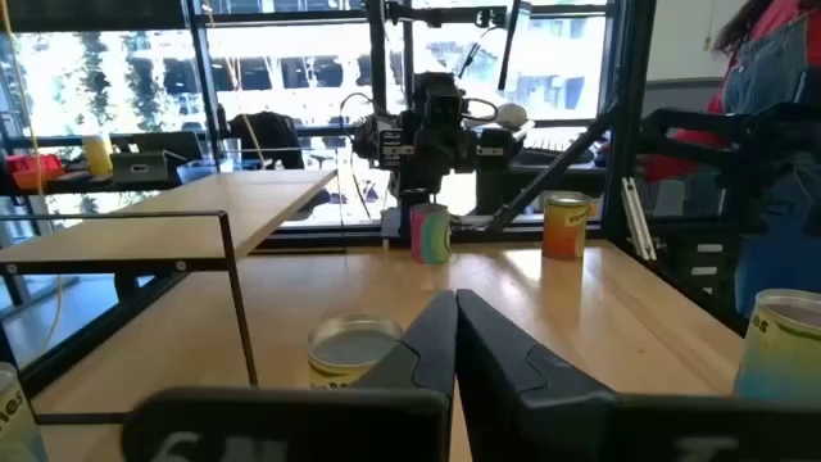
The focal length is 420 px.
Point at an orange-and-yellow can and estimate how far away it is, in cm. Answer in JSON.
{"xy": [566, 204], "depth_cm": 65.4}
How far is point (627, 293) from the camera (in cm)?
55.2
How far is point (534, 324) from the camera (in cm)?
48.3
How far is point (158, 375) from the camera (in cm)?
41.0
